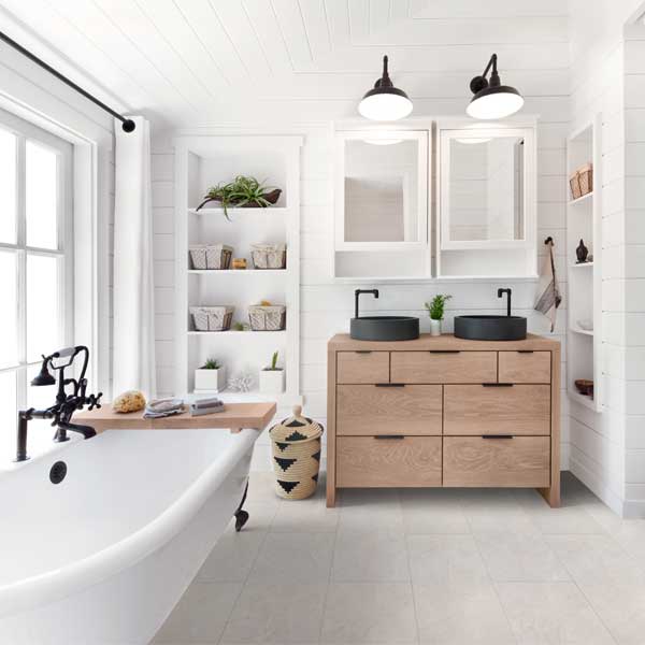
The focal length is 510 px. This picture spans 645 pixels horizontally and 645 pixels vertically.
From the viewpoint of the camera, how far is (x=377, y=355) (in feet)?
8.85

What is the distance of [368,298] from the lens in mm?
3193

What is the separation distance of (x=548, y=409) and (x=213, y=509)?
1.83 m

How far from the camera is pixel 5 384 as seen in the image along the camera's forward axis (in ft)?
7.33

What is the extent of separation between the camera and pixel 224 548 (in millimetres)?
2260

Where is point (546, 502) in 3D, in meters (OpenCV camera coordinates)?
(1.21, 0.97, 2.73)

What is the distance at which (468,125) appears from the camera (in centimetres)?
288

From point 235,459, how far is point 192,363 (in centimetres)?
159

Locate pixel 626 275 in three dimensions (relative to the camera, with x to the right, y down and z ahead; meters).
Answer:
(1.50, -0.23, 2.49)

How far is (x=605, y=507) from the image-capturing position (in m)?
2.66

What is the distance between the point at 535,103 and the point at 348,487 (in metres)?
2.55

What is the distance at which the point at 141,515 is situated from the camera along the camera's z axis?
81.2 inches

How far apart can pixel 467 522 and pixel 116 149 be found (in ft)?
9.01

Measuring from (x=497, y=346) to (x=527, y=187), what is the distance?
0.95 meters

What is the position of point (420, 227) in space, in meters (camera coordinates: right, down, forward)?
(0.57, -0.55, 2.92)

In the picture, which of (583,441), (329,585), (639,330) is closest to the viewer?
(329,585)

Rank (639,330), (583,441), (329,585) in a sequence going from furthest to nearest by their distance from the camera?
(583,441) > (639,330) > (329,585)

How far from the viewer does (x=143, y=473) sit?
2.11 meters

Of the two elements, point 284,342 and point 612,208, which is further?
point 284,342

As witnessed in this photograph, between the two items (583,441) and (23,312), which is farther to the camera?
(583,441)

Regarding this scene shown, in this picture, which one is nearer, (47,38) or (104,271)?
(47,38)

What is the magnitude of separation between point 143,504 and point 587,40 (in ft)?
10.9

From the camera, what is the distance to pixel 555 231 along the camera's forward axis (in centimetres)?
310
